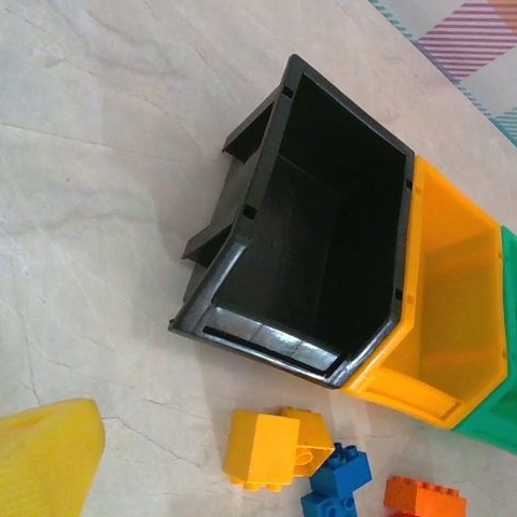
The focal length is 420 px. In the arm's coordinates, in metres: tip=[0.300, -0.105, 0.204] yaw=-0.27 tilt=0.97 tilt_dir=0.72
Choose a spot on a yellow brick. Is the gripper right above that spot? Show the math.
Yellow brick: at (264, 447)
Going straight down, the gripper lands at: (100, 405)
Offset right in the image ≈ 0.087 m
Offset up in the image ≈ -0.025 m
Image right, in the arm's axes = (cos(yaw), sin(yaw)) = (cos(-0.27), sin(-0.27)) = (0.964, -0.267)
Image up, in the arm's axes = (-sin(yaw), cos(yaw)) = (0.267, 0.964)
Move = offset right × image right + offset up × image up = 0.087 × (0.964, -0.267) + (-0.025) × (0.267, 0.964) = (0.077, -0.047) m
Goal = tip + move = (0.300, -0.105) + (0.077, -0.047) = (0.377, -0.152) m
Length of the move = √(0.077² + (-0.047)²) = 0.090 m
Lined up (within 0.02 m)? 0.090 ≥ 0.02, so no
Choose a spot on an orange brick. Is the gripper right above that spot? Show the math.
Orange brick: at (423, 498)
Going straight down, the gripper lands at: (100, 405)
Offset right in the image ≈ 0.231 m
Offset up in the image ≈ -0.071 m
Image right, in the arm's axes = (cos(yaw), sin(yaw)) = (cos(-0.27), sin(-0.27)) = (0.964, -0.267)
Image up, in the arm's axes = (-sin(yaw), cos(yaw)) = (0.267, 0.964)
Move = offset right × image right + offset up × image up = 0.231 × (0.964, -0.267) + (-0.071) × (0.267, 0.964) = (0.204, -0.130) m
Goal = tip + move = (0.300, -0.105) + (0.204, -0.130) = (0.504, -0.235) m
Length of the move = √(0.204² + (-0.130)²) = 0.242 m
Lined up (within 0.02 m)? 0.242 ≥ 0.02, so no
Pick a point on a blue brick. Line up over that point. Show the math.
Blue brick: at (337, 473)
Going straight down, the gripper lands at: (100, 405)
Offset right in the image ≈ 0.144 m
Offset up in the image ≈ -0.044 m
Image right, in the arm's axes = (cos(yaw), sin(yaw)) = (cos(-0.27), sin(-0.27)) = (0.964, -0.267)
Image up, in the arm's axes = (-sin(yaw), cos(yaw)) = (0.267, 0.964)
Move = offset right × image right + offset up × image up = 0.144 × (0.964, -0.267) + (-0.044) × (0.267, 0.964) = (0.127, -0.081) m
Goal = tip + move = (0.300, -0.105) + (0.127, -0.081) = (0.427, -0.186) m
Length of the move = √(0.127² + (-0.081)²) = 0.151 m
Already lined up (within 0.02 m)? 0.151 ≥ 0.02, so no
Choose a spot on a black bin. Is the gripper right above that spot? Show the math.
Black bin: at (316, 237)
Going straight down, the gripper lands at: (100, 405)
Offset right in the image ≈ 0.144 m
Offset up in the image ≈ 0.128 m
Image right, in the arm's axes = (cos(yaw), sin(yaw)) = (cos(-0.27), sin(-0.27)) = (0.964, -0.267)
Image up, in the arm's axes = (-sin(yaw), cos(yaw)) = (0.267, 0.964)
Move = offset right × image right + offset up × image up = 0.144 × (0.964, -0.267) + 0.128 × (0.267, 0.964) = (0.173, 0.085) m
Goal = tip + move = (0.300, -0.105) + (0.173, 0.085) = (0.473, -0.020) m
Length of the move = √(0.173² + 0.085²) = 0.193 m
Lined up (within 0.02 m)? 0.193 ≥ 0.02, so no
